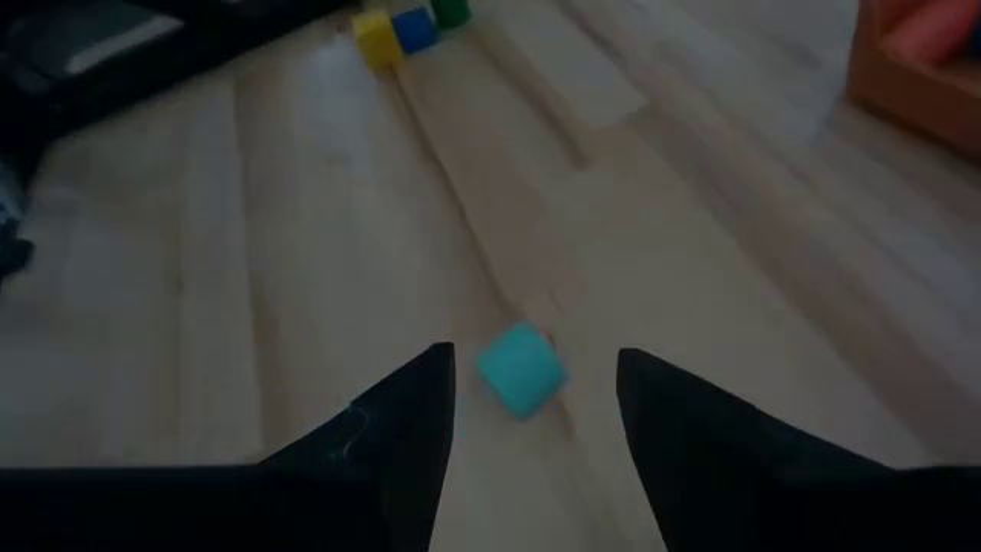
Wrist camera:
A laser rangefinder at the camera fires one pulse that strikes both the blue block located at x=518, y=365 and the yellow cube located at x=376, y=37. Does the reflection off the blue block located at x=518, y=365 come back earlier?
yes
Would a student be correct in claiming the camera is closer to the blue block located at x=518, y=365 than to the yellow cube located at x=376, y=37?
yes
